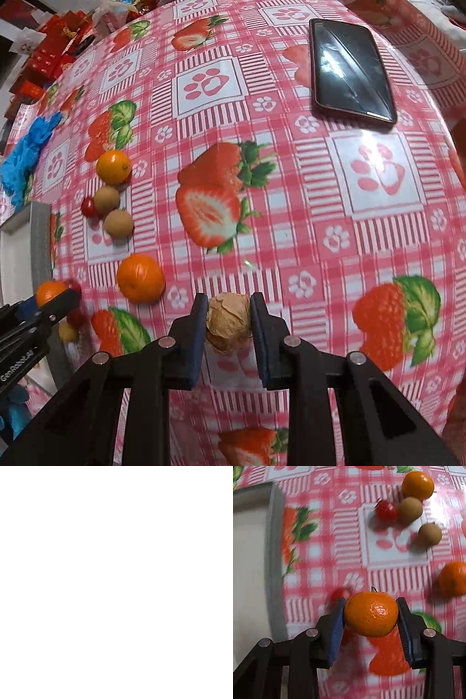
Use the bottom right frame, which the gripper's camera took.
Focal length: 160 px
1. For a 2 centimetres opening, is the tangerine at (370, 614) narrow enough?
No
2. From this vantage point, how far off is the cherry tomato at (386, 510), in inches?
6.0 inches
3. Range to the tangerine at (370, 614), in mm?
92 millimetres
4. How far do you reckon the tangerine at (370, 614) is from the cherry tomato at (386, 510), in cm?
10.1 centimetres
